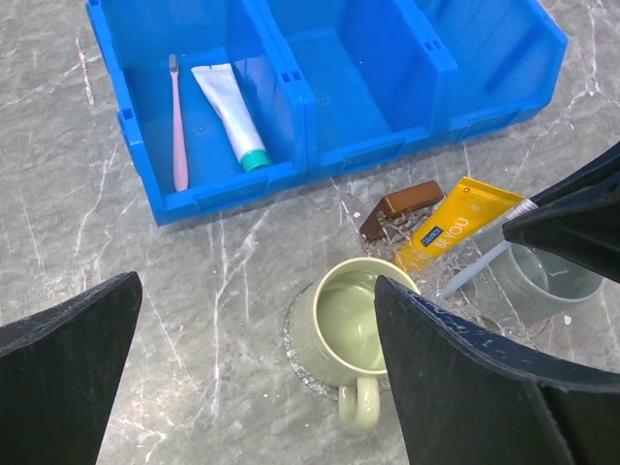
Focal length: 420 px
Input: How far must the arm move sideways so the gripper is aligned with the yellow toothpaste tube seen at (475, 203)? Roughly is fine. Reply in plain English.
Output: Laterally, the yellow toothpaste tube seen at (475, 203) lies away from the gripper tips by 6 inches right.
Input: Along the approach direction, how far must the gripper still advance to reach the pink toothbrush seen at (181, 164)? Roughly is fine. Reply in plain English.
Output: The gripper's remaining advance to be level with the pink toothbrush seen at (181, 164) is 10 inches.
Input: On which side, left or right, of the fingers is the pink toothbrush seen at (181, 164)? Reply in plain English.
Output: To reach the pink toothbrush seen at (181, 164), the hand has to go left.
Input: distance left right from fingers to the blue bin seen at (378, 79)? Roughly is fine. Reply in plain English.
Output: I need to move sideways to line up with the blue bin seen at (378, 79), and the move is 5 inches right.
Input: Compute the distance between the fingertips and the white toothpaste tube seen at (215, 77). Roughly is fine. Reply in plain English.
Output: Measured from the fingertips, the white toothpaste tube seen at (215, 77) is 16 inches away.
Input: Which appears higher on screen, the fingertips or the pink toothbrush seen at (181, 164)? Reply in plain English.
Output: In the image, the pink toothbrush seen at (181, 164) appears higher than the fingertips.
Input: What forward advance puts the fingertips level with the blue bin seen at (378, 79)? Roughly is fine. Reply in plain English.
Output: For the fingertips to be even with the blue bin seen at (378, 79), the arm must advance 15 inches.
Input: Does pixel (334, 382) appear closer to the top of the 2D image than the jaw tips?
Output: No.
